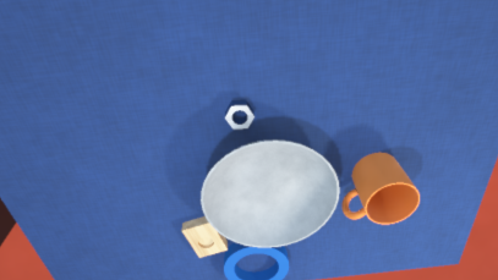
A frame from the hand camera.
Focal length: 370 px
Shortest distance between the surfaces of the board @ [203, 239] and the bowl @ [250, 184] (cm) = 2.6 centimeters
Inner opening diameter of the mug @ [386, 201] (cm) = 6.9 centimeters
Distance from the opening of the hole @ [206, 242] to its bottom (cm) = 0.6 centimeters
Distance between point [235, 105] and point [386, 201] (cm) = 26.5 centimeters
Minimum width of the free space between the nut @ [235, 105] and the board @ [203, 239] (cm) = 16.5 centimeters
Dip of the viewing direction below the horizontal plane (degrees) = 59 deg
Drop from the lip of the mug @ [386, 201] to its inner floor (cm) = 7.1 centimeters
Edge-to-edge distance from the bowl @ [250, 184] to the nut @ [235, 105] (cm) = 1.9 centimeters
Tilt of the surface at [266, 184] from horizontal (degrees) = 0 deg
